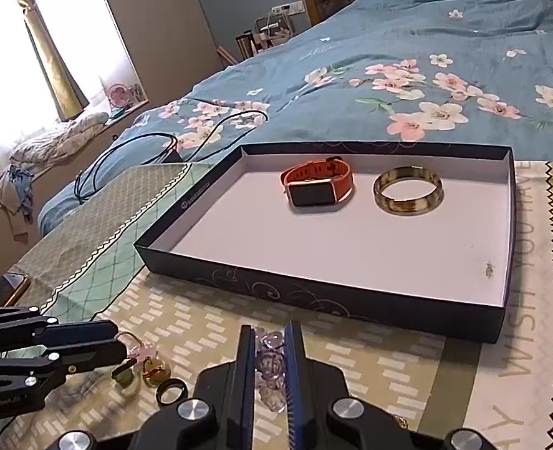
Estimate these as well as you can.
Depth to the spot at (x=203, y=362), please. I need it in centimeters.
About 24.3 cm
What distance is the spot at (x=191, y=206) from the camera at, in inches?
About 15.3 in
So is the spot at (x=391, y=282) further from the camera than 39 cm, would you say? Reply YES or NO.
NO
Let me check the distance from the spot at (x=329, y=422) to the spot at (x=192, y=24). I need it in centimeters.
About 311.5 cm
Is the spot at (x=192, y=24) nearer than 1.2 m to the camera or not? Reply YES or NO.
NO
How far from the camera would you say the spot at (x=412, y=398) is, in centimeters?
About 18.1 cm
